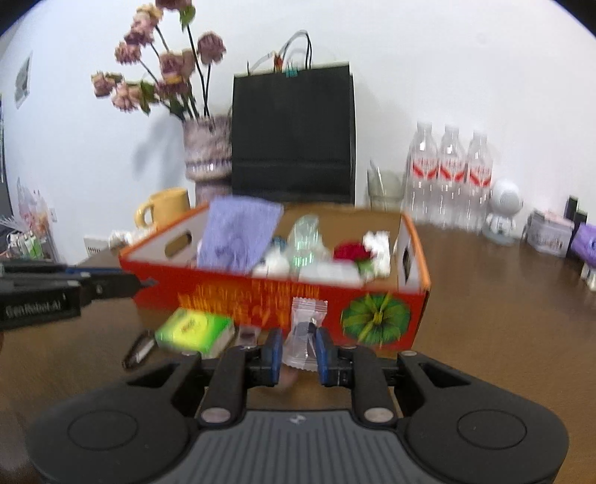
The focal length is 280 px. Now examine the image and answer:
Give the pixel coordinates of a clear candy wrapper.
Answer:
(306, 328)

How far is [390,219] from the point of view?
15.83 inches

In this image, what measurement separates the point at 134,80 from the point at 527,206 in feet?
3.869

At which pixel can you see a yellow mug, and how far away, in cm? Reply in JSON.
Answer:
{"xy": [166, 207], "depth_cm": 54.4}

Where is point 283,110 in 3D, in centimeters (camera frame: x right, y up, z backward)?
(-3.0, 30.9, -48.1)

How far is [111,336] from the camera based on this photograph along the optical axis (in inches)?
10.19

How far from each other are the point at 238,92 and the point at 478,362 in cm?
61.0

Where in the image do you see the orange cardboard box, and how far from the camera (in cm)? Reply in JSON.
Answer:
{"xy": [231, 294], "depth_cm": 25.0}

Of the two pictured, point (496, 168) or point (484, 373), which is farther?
point (496, 168)

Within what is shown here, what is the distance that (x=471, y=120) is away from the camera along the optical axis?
45.6 cm

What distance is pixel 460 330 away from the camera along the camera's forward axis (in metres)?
0.259

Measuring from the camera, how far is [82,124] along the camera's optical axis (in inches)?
30.18

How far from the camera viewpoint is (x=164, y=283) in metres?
0.269

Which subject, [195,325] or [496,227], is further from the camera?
[496,227]

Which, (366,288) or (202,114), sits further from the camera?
(202,114)

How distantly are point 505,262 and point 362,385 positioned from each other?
0.492 meters

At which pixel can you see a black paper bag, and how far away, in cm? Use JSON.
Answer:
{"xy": [292, 134], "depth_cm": 49.6}

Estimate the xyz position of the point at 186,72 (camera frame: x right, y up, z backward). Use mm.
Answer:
(-225, 392, -420)

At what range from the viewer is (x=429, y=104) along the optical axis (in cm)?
47.5

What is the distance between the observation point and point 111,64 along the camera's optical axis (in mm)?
610

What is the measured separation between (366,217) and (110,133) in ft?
3.133

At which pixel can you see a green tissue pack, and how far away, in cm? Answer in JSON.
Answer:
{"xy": [194, 330], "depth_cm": 24.5}
